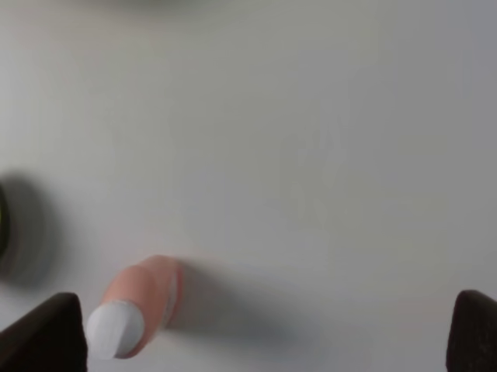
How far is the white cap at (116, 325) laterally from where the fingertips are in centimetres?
left 7.0 cm
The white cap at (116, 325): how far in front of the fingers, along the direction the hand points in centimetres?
10.8 cm
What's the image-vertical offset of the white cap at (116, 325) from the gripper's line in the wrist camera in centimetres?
down 9.2 cm
